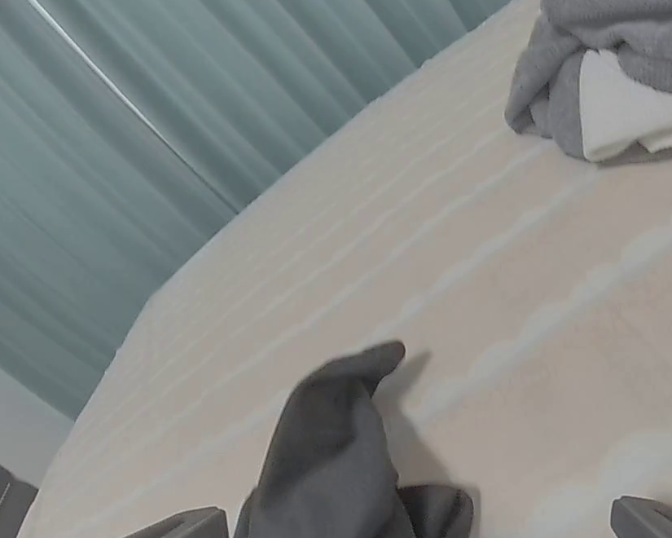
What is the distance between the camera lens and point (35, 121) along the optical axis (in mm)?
1378

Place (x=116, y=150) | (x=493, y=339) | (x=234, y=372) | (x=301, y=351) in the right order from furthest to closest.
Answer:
(x=116, y=150), (x=234, y=372), (x=301, y=351), (x=493, y=339)

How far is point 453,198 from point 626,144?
5.71 inches

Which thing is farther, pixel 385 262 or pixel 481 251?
pixel 385 262

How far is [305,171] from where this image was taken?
36.54 inches

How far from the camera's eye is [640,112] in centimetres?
17.6

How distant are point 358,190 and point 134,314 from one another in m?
1.579

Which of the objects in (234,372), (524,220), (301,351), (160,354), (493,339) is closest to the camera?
(493,339)

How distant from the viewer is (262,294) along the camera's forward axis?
487mm

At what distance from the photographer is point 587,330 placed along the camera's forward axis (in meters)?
0.149

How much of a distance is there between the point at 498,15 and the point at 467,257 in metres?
0.866

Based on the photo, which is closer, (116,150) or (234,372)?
(234,372)

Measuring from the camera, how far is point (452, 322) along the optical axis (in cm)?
21.6

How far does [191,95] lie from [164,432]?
4.018 ft

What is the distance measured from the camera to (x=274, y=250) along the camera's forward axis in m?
0.591

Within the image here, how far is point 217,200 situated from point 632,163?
145.8cm

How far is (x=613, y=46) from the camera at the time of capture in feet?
0.640

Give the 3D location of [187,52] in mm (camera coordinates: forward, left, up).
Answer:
(1274, 491, 691)

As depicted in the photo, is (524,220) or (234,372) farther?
(234,372)

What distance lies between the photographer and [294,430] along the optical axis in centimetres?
16.0

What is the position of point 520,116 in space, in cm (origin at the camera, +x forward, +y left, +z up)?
(30.9, -14.5, 12.5)

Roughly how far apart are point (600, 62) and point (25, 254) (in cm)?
208.3

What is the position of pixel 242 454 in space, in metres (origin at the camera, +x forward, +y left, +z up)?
(0.272, 0.067, -0.124)
